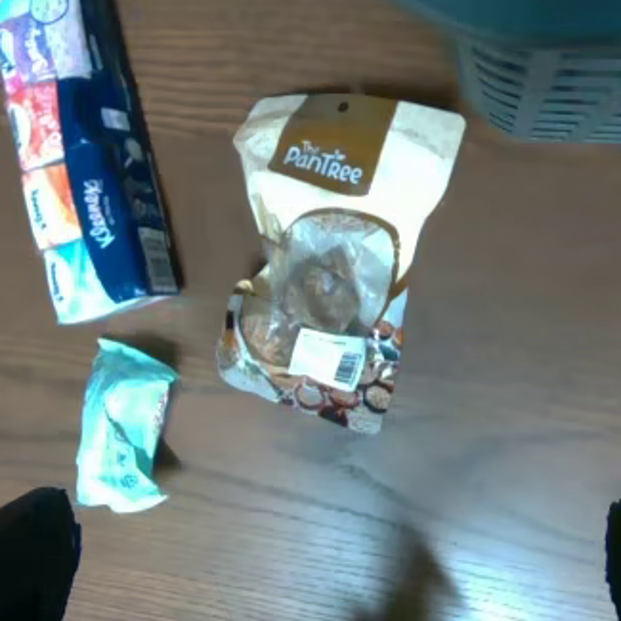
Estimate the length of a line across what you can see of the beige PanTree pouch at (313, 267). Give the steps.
Physical size ≈ 20.9 cm
Edges: (278, 401), (359, 96)
Apparent size = √((359 - 278)² + (401 - 96)²) = 316 px
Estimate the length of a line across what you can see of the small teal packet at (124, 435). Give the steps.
Physical size ≈ 11.5 cm
Edges: (117, 510), (133, 349)
Apparent size = √((133 - 117)² + (510 - 349)²) = 162 px
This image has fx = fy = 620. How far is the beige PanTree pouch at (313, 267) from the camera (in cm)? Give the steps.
Distance from the camera = focal length × physical size / apparent size = 620 × 20.9 / 316 = 41.0 cm
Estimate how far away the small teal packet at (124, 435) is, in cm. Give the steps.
Distance from the camera = focal length × physical size / apparent size = 620 × 11.5 / 162 = 44.0 cm
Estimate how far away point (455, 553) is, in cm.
42.8
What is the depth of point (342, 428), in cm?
44.1
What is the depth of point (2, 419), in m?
0.492
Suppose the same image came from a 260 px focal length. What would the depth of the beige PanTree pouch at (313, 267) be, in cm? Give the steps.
Distance from the camera = focal length × physical size / apparent size = 260 × 20.9 / 316 = 17.2 cm
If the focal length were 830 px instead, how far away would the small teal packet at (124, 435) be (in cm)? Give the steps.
Distance from the camera = focal length × physical size / apparent size = 830 × 11.5 / 162 = 58.9 cm
